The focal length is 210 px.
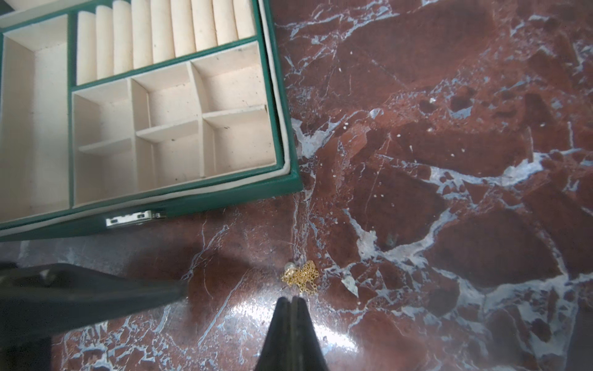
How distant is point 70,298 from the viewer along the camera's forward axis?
7.9 centimetres

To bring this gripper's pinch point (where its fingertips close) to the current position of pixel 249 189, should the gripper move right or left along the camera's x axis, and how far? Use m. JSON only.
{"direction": "left", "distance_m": 0.026}

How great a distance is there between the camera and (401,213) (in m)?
0.173

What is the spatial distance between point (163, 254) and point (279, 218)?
111 mm

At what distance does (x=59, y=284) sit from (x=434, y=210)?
0.804 ft

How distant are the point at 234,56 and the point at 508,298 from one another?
26.2cm

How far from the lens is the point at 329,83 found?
195 mm

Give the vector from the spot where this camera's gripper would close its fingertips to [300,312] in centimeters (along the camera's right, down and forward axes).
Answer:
(0.4, -0.5, -1.4)

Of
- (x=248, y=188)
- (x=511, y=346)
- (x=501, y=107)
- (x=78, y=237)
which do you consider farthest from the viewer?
(x=78, y=237)

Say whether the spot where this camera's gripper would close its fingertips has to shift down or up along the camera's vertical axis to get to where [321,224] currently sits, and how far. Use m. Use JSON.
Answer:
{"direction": "up", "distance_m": 0.021}

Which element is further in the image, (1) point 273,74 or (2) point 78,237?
(2) point 78,237

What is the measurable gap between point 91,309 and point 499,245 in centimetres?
25.4

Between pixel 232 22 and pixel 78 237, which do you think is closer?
pixel 232 22

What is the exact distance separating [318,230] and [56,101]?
24.0 cm

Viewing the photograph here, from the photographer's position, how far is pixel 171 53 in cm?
15.5

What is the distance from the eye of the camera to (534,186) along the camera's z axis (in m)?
0.163

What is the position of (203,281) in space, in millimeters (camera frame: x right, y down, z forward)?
(-76, 78, 184)

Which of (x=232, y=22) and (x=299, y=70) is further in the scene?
(x=299, y=70)

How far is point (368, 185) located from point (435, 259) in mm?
74

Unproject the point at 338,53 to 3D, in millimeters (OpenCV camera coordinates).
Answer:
(47, -119, 198)

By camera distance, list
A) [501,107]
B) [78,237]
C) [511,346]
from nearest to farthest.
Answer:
[511,346]
[501,107]
[78,237]

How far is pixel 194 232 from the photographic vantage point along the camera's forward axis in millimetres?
191

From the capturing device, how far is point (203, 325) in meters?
0.179

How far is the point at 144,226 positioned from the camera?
0.198 metres

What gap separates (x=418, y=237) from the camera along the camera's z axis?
169 mm

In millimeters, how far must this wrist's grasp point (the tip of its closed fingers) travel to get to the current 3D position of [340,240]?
91

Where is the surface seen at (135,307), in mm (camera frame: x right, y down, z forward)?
(-67, 49, 90)
